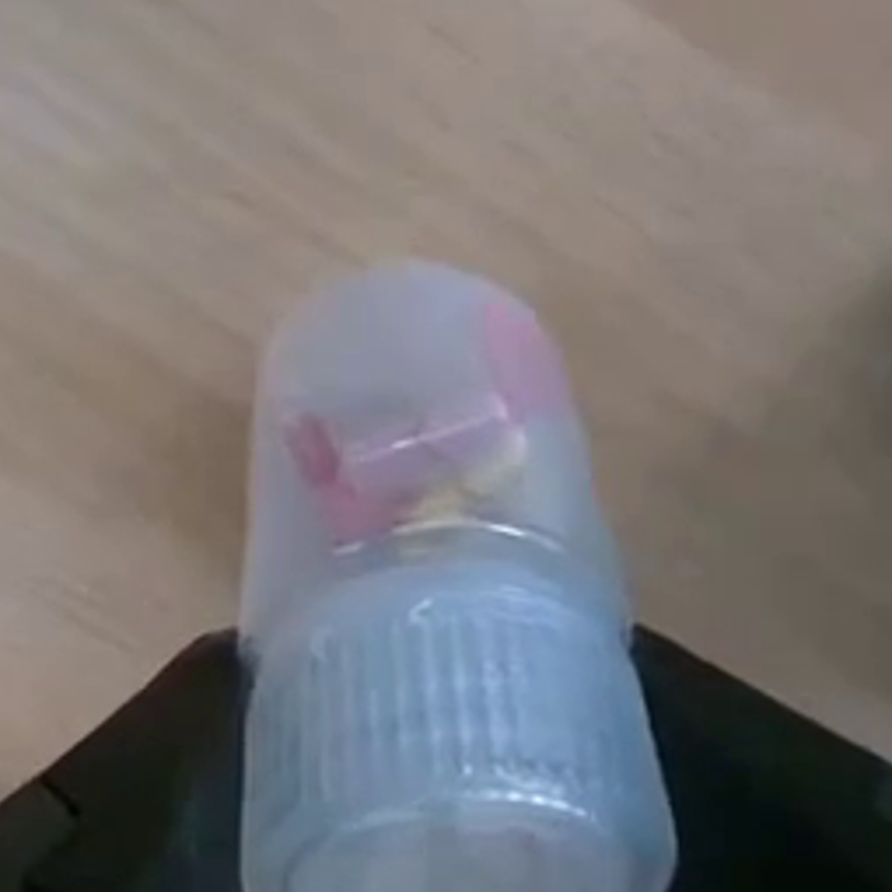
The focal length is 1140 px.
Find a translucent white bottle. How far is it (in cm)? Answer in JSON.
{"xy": [456, 816], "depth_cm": 7.8}
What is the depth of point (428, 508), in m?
0.097
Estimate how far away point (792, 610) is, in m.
0.141
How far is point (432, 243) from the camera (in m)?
0.125
